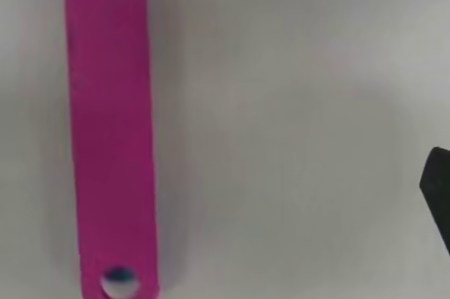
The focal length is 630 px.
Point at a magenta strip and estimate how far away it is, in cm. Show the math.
Position in the image: (108, 85)
Opposite edges: (69, 87), (151, 83)
Apparent size = √((151 - 69)² + (87 - 83)²) = 82 px
Physical size ≈ 2.0 cm
Depth = focal length × physical size / apparent size = 630 × 2.0 / 82 = 15.4 cm
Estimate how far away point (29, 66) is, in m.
0.17
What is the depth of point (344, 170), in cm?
16.6
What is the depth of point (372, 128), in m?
0.17
